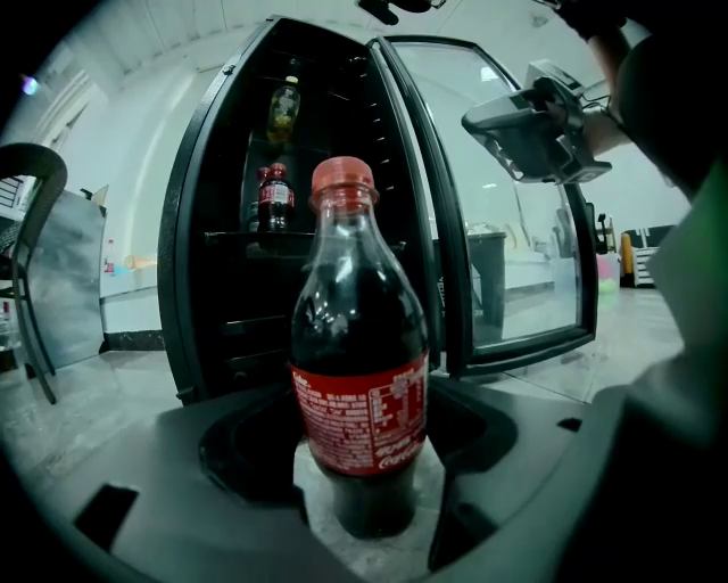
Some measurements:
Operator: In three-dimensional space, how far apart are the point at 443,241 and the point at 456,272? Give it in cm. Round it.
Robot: Around 6 cm.
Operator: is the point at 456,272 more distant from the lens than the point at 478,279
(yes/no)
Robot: no
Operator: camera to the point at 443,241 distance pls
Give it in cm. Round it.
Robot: It's roughly 26 cm from the lens.
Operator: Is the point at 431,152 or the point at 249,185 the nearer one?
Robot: Should be the point at 431,152.
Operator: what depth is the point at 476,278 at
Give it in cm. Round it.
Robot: 37 cm or so.
